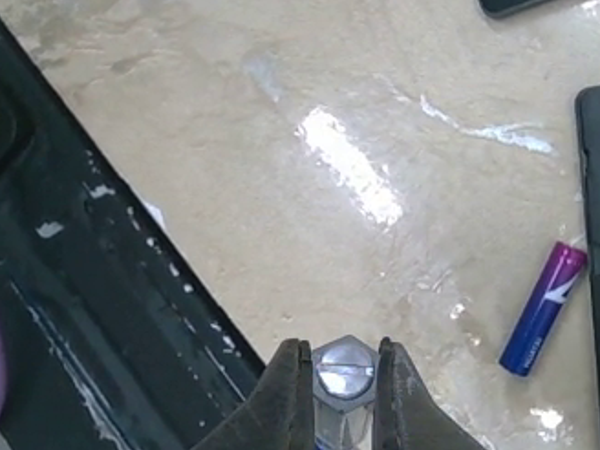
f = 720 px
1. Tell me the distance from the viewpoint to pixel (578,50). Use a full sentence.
From where the picture was taken, pixel (578,50) is about 8.5 inches away.
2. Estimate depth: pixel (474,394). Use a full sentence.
Seen from the camera, pixel (474,394) lies at a depth of 9.0 inches.
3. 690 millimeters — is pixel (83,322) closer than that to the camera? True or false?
True.
